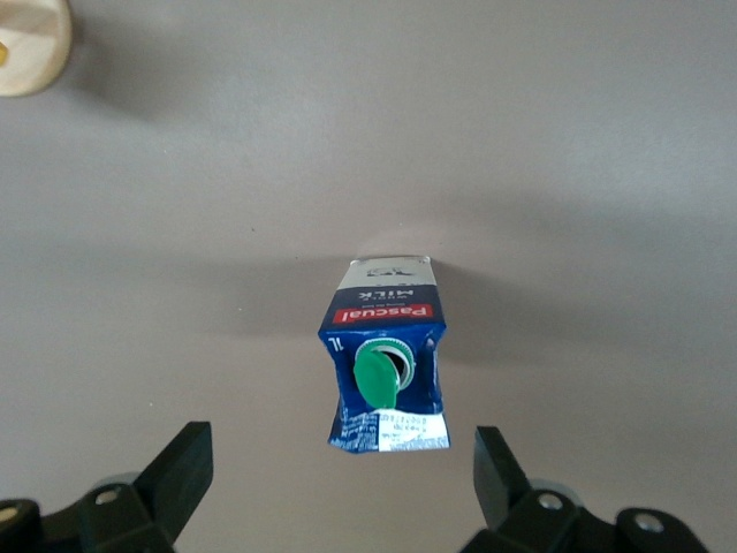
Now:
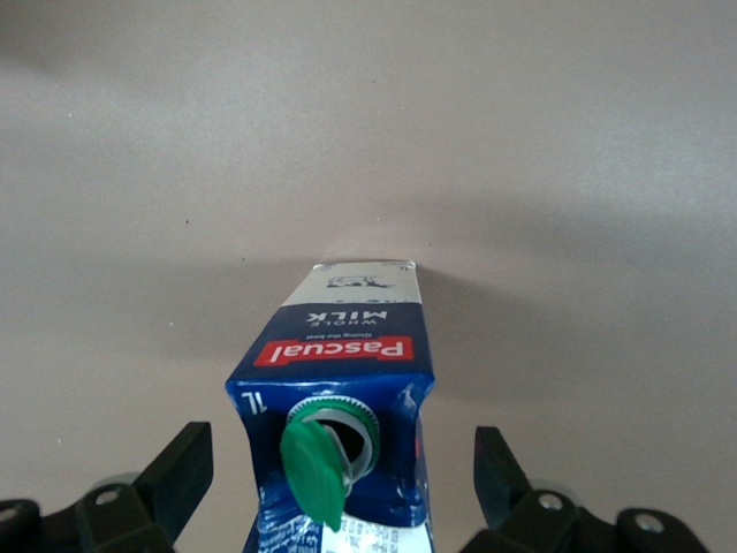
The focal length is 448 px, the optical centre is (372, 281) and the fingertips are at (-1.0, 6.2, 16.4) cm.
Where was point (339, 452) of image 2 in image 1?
[392, 366]
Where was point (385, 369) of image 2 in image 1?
[415, 321]
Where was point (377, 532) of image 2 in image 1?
[413, 420]
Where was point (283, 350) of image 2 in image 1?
[349, 314]
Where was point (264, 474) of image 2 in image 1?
[344, 386]
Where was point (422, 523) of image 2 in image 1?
[440, 413]
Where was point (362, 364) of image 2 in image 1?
[400, 320]
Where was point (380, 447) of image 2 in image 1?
[414, 368]
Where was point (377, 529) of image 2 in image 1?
[413, 418]
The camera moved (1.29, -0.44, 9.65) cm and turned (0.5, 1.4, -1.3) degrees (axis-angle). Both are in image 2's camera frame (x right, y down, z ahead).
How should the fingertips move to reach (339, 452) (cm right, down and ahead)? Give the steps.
In image 1: (392, 366)
Lens distortion: small
With the camera's turn undone = (392, 366) rotated by (-0.5, -1.4, 1.3) degrees = (379, 370)
Disparity in y = 370 - 452 = -82 px
Pixels from centre = 370 - 281 = 89 px
Depth = (focal length * move down - pixels from centre * move ahead) / disparity = (448 * (-0.44) - 89 * 9.65) / (-82) = (-197.12 - 858.85) / (-82) = -1055.97 / (-82) = 12.9 cm
Right of the camera = (x - centre x) * depth / focal length = (339 - 372) * 12.9 / 448 = -1.0 cm
Down from the camera = (y - centre y) * depth / focal length = (452 - 281) * 12.9 / 448 = 4.9 cm
Offset = (right, down, depth) - fingertips = (-1.0, 4.9, 12.9) - (-1.0, 6.2, 16.4) = (0.0, -1.3, -3.5) cm
Would the fingertips close on that exact spot? maybe
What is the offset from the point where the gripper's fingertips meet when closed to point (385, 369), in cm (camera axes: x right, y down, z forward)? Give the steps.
In image 1: (415, 321)
Lens distortion: small
With the camera's turn undone = (415, 321) rotated by (-0.5, -1.4, 1.3) degrees = (403, 326)
Disparity in y = 326 - 369 = -43 px
Pixels from centre = 326 - 281 = 45 px
Depth = (focal length * move down - pixels from centre * move ahead) / disparity = (448 * (-0.44) - 45 * 9.65) / (-43) = (-197.12 - 434.25) / (-43) = -631.37 / (-43) = 14.7 cm
Right of the camera = (x - centre x) * depth / focal length = (385 - 372) * 14.7 / 448 = 0.4 cm
Down from the camera = (y - centre y) * depth / focal length = (369 - 281) * 14.7 / 448 = 2.9 cm
Offset = (right, down, depth) - fingertips = (0.4, 2.9, 14.7) - (-1.0, 6.2, 16.4) = (1.4, -3.3, -1.7) cm
Would the fingertips close on that exact spot? no
